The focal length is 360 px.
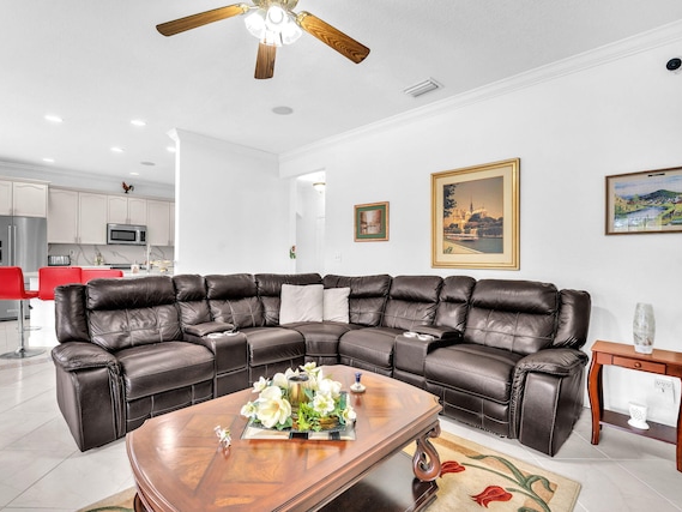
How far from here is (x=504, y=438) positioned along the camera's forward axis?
8.00 ft

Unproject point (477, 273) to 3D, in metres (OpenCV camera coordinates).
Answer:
(1.38, 0.18, 3.63)

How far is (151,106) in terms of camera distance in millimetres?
3760

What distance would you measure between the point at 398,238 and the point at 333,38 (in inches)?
100

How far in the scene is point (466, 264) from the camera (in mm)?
3659

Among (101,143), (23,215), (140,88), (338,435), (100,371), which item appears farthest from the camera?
(23,215)

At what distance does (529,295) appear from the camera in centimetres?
286

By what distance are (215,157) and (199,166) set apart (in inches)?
10.7

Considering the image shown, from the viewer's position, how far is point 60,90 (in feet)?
11.1

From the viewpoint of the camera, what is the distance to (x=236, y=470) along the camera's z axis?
1.25 meters

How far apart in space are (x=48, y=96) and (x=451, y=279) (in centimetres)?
444

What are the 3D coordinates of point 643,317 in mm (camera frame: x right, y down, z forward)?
(1895, 383, 2290)

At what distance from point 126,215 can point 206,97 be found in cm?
494

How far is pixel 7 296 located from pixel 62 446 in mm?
2801

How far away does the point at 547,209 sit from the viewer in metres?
3.16

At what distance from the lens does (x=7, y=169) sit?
6.15m

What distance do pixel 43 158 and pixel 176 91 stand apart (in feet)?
13.8

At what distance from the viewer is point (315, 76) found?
3193 millimetres

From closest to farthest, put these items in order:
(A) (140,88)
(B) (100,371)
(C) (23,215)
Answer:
(B) (100,371) < (A) (140,88) < (C) (23,215)

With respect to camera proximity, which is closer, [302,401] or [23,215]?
[302,401]

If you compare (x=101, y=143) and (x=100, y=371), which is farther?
(x=101, y=143)

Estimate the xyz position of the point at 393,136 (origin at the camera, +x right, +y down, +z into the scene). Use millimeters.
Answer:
(627, -1439, 4278)
